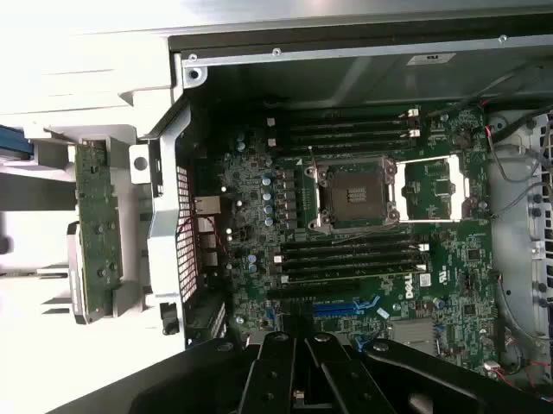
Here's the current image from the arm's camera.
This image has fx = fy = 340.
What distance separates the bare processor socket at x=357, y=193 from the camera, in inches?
Approximately 13.9 in.
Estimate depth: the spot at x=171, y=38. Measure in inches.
Its depth is about 7.8 in.
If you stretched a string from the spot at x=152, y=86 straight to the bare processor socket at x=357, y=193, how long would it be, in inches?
About 8.9 in, straight-line.
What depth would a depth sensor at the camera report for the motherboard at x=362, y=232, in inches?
Roughly 13.9 in from the viewpoint.
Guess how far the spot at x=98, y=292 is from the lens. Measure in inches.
I'd estimate 12.1 in.
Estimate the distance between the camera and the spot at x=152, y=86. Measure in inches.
7.9 in.
